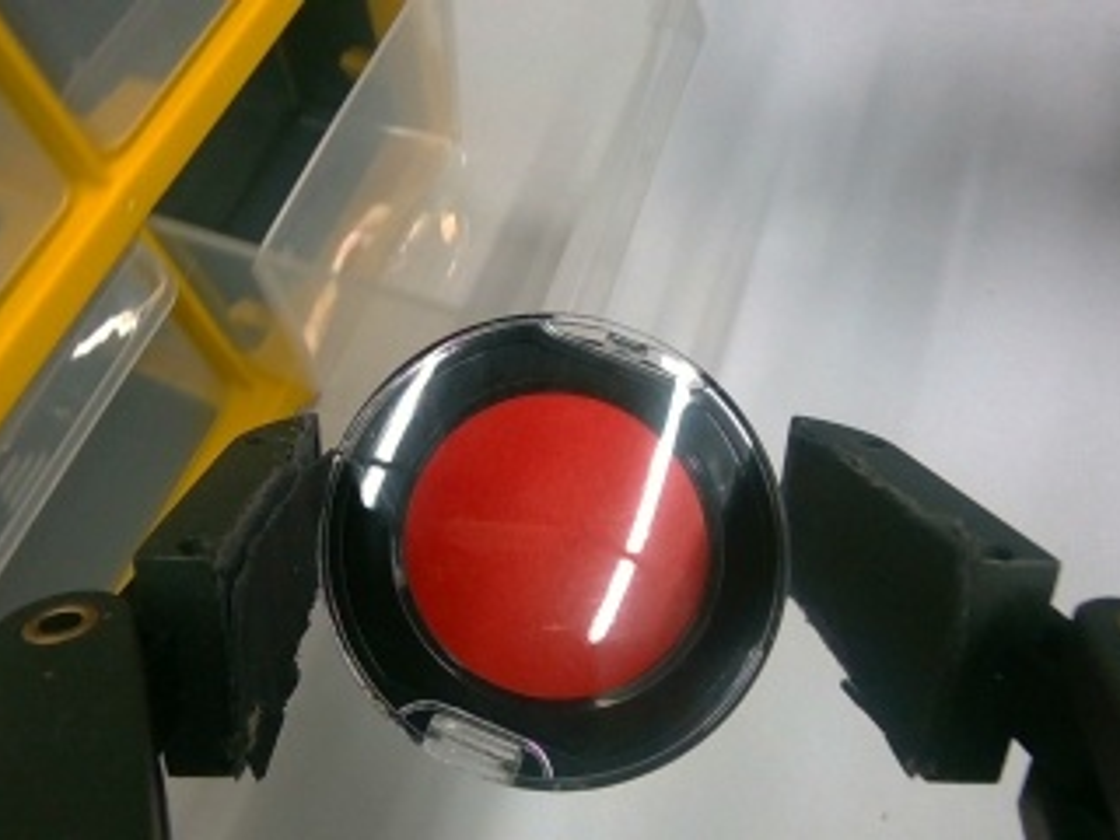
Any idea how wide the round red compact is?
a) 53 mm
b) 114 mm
a
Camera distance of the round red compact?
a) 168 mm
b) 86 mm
b
